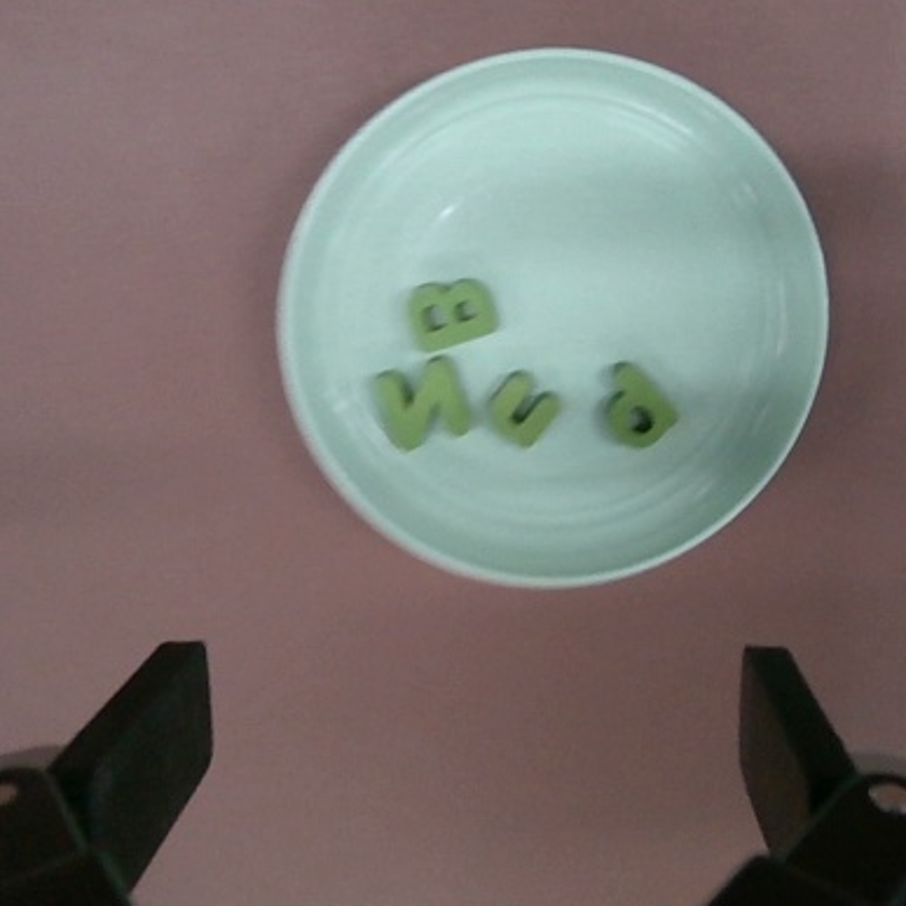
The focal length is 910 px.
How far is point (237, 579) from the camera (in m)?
0.379
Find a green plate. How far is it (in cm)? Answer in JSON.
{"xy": [712, 181], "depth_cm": 34.2}
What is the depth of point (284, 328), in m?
0.328
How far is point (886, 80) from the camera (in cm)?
34.4
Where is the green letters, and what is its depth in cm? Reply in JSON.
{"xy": [523, 385], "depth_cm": 35.4}
